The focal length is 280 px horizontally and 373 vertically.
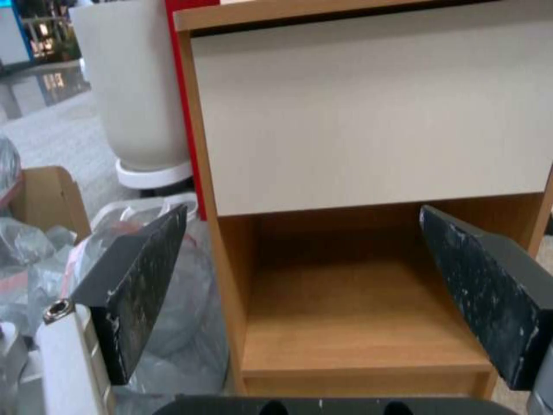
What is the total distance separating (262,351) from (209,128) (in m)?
0.279

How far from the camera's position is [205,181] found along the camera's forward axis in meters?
0.303

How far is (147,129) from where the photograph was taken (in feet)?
2.877

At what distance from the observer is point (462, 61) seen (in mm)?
250

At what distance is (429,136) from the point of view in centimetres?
27.6

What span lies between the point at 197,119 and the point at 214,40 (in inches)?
2.27

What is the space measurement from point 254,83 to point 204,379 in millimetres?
375

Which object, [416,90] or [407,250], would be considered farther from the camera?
[407,250]

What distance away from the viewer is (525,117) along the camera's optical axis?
26.8cm

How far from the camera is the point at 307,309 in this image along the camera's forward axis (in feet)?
1.636

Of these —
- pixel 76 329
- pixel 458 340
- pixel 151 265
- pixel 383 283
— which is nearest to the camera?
pixel 76 329

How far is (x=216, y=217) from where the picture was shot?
319mm

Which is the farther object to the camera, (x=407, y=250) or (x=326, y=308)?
(x=407, y=250)

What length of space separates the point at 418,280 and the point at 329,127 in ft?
1.216

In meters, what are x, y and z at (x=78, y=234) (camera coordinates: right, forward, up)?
(-0.501, 0.713, -0.052)

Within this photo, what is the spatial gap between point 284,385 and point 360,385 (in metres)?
0.114

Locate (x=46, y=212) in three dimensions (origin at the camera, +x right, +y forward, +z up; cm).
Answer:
(-56.0, 68.5, -1.1)

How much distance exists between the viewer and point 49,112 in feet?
7.865

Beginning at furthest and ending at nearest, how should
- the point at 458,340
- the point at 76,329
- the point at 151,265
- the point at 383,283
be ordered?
the point at 383,283
the point at 458,340
the point at 151,265
the point at 76,329

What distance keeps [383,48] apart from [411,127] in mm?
64

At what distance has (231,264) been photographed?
387 mm

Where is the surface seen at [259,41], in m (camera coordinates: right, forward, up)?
(-0.015, 0.247, 0.108)

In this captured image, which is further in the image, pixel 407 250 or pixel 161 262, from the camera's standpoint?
pixel 407 250
